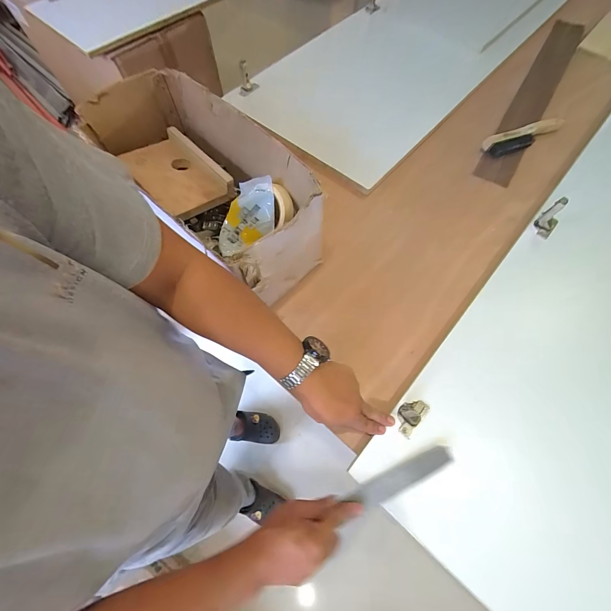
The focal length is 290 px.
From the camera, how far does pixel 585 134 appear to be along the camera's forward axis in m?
0.772

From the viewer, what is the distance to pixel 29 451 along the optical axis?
0.178 m

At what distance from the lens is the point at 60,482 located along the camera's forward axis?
0.194m

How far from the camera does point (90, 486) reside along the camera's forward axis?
0.697 ft

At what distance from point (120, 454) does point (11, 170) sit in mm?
208

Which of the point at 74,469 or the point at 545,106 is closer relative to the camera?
the point at 74,469

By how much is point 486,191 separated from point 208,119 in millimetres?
633

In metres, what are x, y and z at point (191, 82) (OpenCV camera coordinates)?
(-0.211, -0.415, 0.542)

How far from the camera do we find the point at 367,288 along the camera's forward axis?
0.559m

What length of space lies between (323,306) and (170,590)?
1.398ft

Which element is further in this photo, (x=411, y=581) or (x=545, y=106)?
(x=411, y=581)

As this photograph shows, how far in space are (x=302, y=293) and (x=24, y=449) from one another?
1.427 feet

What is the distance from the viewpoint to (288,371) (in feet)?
1.192

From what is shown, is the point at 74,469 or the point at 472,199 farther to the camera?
the point at 472,199

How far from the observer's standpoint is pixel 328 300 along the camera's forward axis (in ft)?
1.829

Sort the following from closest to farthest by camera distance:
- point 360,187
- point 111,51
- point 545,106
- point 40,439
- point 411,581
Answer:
1. point 40,439
2. point 360,187
3. point 545,106
4. point 411,581
5. point 111,51

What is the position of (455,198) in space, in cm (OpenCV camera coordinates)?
(34.7, -24.6, 67.2)

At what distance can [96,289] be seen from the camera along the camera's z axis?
8.82 inches

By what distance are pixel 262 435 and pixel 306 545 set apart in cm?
80.7

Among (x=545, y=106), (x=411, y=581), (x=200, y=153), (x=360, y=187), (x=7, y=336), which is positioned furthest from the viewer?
(x=411, y=581)

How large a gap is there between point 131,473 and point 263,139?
1.620 feet

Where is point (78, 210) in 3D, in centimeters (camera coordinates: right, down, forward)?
(-16.2, -6.8, 20.8)

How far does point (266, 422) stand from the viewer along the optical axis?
1.148m
